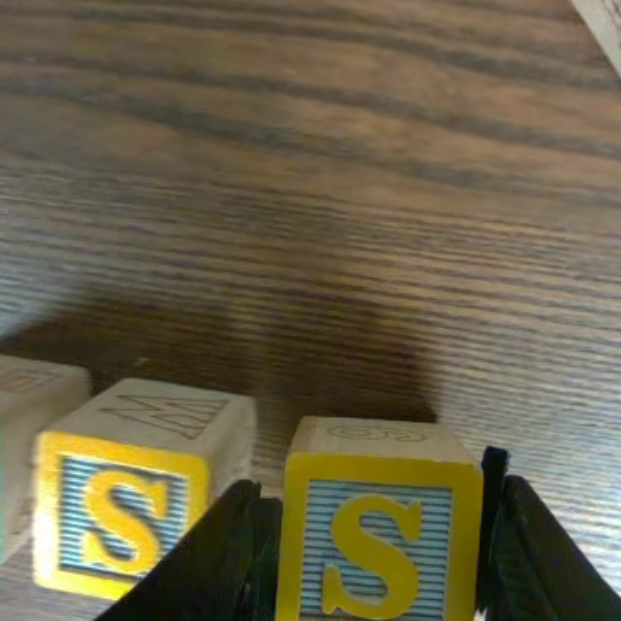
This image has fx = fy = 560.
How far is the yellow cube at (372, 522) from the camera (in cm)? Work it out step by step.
Physical span ≈ 2.9 cm
Opposite edges: (283, 517), (478, 530)
Span in pixels = sqrt((478 - 283)^2 + (530 - 517)^2) = 195 px
Depth = focal length * physical span / span in pixels = 560 * 2.9 / 195 = 8.3 cm
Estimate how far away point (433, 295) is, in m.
0.114
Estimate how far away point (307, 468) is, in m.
0.082
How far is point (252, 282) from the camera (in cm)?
11.7
